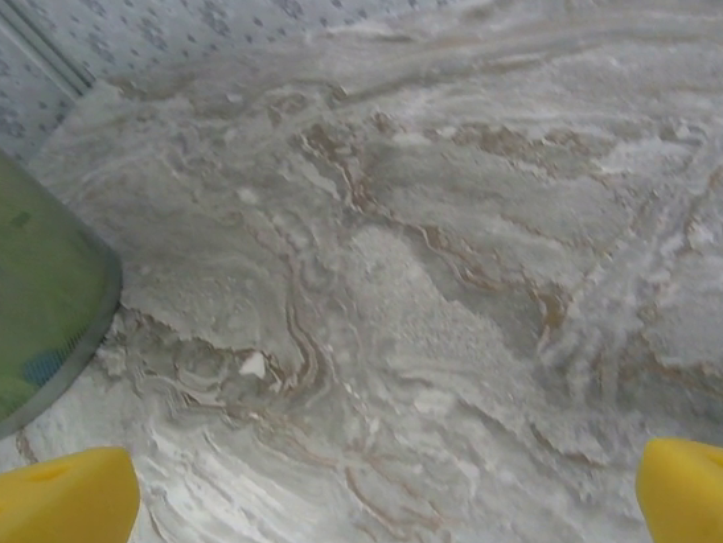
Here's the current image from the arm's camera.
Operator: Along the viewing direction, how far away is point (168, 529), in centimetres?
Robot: 31.3
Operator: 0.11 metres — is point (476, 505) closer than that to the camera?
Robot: No.
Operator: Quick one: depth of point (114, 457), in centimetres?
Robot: 9.1
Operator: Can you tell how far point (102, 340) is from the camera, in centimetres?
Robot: 44.2
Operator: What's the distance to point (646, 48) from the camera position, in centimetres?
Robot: 37.8
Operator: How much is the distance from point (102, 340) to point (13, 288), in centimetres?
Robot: 8.0
